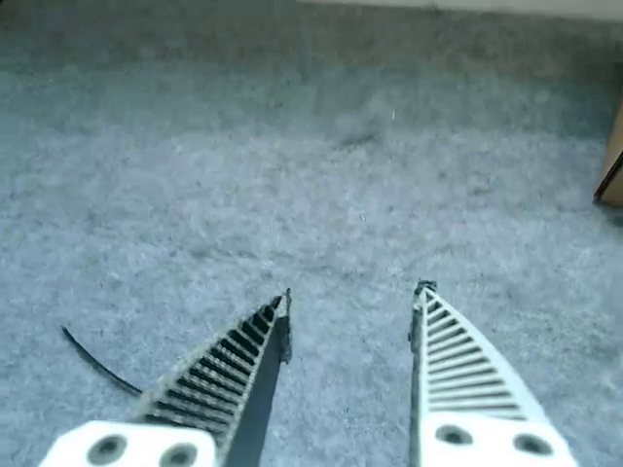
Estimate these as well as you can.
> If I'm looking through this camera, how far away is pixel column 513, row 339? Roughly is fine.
around 225 mm
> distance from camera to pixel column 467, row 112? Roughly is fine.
around 328 mm
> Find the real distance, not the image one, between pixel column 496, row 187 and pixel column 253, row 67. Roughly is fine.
around 226 mm
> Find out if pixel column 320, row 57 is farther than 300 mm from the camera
yes
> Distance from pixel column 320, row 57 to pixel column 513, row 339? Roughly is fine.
around 276 mm
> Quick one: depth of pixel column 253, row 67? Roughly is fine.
around 382 mm
